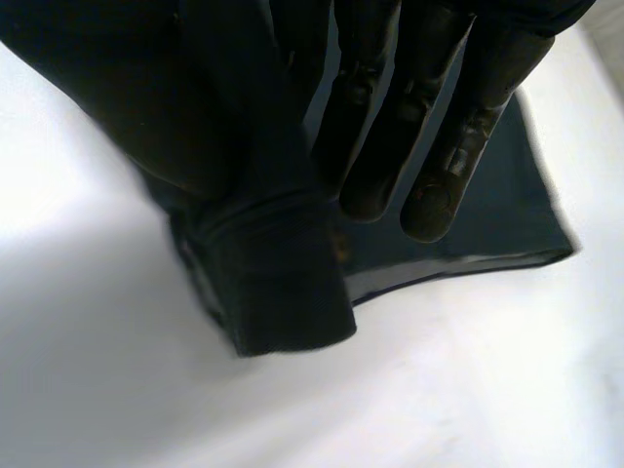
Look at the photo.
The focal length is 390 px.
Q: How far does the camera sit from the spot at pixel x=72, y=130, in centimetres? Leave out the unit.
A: 18.4
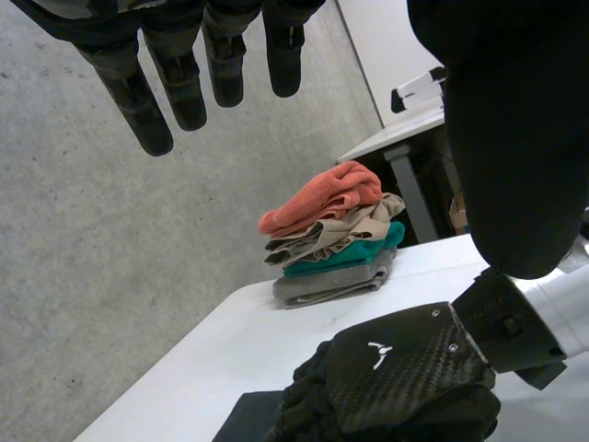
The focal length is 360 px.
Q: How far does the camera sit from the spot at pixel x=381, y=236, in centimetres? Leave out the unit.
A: 59.9
